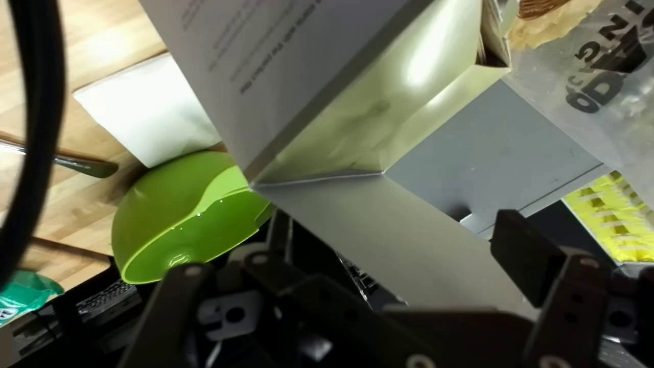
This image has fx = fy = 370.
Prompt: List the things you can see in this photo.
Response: There is an open box with a shiny inside, a green bowl, a white paper-like item, a clear plastic bag with dark lettering, a green packet, something bright yellow, a dark cable and parts of a black gripper, with a wooden surface on the left.

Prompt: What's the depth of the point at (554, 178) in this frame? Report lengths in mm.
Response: 1519

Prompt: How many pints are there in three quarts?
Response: Six pints.

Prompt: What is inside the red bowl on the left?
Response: The bowl is green, and looks empty.

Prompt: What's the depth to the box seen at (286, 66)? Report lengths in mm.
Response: 141

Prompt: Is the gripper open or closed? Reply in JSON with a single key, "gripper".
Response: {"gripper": "open"}

